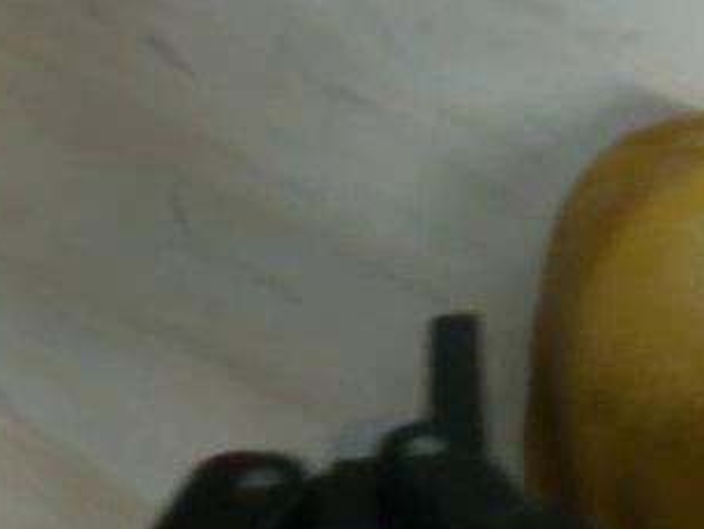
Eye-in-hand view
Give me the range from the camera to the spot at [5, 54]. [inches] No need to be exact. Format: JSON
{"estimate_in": 9}
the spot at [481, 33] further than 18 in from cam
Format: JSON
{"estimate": false}
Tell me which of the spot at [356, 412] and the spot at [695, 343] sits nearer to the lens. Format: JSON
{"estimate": "spot at [695, 343]"}
